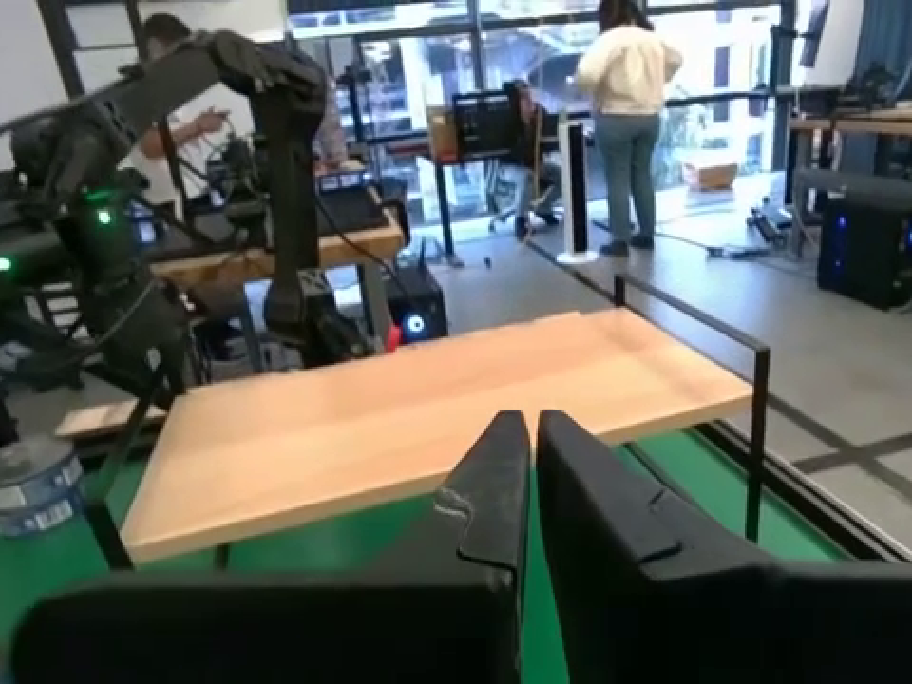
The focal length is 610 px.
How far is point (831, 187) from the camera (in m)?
3.101
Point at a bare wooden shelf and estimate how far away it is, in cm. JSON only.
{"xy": [430, 422], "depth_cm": 41.6}
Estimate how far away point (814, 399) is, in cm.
207.2
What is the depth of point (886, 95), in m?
3.049
